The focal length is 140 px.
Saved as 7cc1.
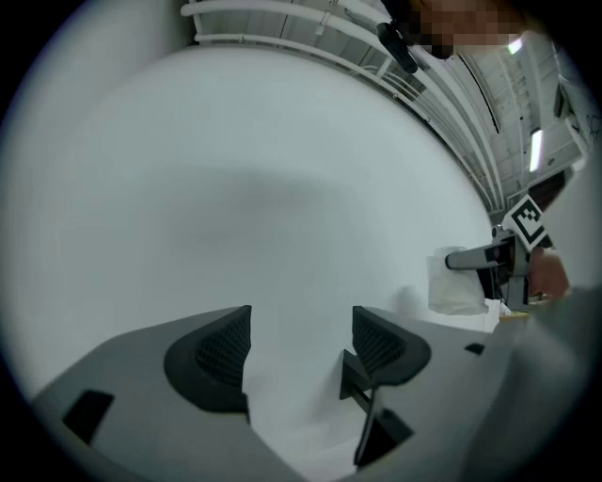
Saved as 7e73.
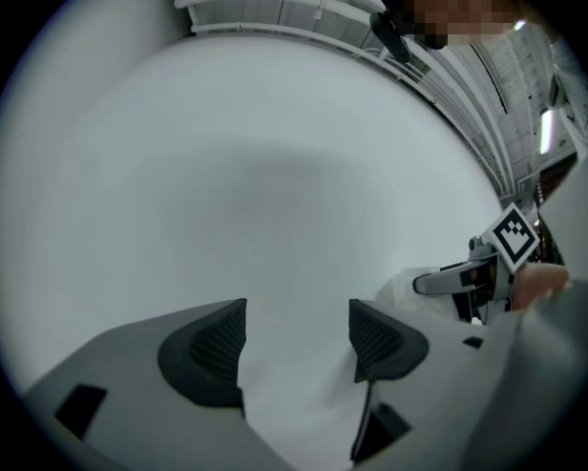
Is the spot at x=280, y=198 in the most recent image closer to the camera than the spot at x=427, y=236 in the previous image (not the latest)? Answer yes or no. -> Yes.
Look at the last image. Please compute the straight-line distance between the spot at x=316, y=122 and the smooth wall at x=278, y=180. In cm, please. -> 16.9 cm.
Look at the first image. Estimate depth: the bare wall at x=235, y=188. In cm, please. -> 17.8 cm.
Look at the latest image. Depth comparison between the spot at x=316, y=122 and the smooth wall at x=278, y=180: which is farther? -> The spot at x=316, y=122.
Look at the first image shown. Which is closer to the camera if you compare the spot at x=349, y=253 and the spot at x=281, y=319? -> The spot at x=281, y=319.
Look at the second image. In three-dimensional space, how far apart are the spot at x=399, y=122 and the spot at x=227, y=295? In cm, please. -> 58.6 cm.
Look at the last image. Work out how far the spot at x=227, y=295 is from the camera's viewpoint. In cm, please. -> 15.1 cm.
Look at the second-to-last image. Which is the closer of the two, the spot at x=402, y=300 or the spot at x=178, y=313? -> The spot at x=178, y=313.
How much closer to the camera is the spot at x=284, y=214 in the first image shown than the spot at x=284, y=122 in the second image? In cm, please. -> 3.5 cm.
